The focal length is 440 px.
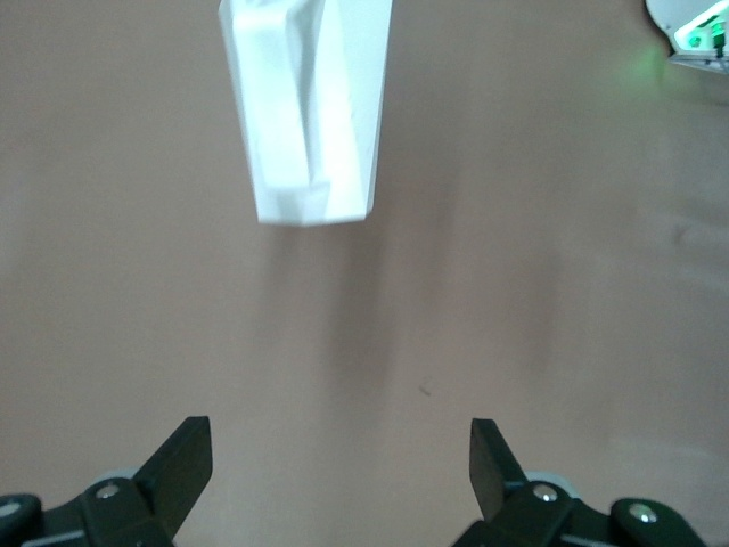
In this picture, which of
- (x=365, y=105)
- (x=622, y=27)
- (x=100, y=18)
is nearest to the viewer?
(x=365, y=105)

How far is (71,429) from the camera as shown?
0.573 m

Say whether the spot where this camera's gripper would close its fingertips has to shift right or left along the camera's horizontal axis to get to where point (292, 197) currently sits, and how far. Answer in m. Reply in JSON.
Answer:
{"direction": "left", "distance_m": 0.041}

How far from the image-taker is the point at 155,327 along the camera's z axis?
59.1cm

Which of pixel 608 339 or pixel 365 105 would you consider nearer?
pixel 365 105

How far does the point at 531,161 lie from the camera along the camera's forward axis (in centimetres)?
65.0

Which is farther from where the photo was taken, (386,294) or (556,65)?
(556,65)

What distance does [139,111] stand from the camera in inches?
23.82

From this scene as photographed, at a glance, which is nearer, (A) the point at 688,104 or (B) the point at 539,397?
(B) the point at 539,397

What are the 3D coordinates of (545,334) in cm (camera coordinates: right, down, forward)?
(25.6, 8.1, 63.7)

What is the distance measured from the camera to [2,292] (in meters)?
0.576

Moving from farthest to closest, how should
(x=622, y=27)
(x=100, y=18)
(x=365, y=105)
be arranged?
(x=622, y=27) > (x=100, y=18) > (x=365, y=105)

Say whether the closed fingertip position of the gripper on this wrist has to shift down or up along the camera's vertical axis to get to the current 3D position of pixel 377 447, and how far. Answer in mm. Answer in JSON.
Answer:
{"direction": "down", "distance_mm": 170}

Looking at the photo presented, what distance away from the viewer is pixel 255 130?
280mm

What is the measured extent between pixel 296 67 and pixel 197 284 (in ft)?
1.352

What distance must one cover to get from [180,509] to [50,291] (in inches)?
23.14

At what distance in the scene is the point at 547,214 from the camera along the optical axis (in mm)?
648

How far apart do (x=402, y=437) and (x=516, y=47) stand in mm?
596

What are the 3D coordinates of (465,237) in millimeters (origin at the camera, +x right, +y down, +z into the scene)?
(139, -59, 634)

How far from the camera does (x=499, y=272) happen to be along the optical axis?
25.02 inches

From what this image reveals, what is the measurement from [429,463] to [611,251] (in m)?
0.408

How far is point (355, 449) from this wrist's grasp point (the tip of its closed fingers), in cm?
47.2

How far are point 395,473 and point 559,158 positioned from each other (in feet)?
1.685

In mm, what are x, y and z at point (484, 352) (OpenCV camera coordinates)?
(166, 106, 628)

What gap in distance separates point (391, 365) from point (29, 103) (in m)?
0.608

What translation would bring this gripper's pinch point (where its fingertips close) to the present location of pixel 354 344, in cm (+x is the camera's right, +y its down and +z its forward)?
(-0.8, 3.0, 44.8)

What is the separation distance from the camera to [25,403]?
22.43 inches
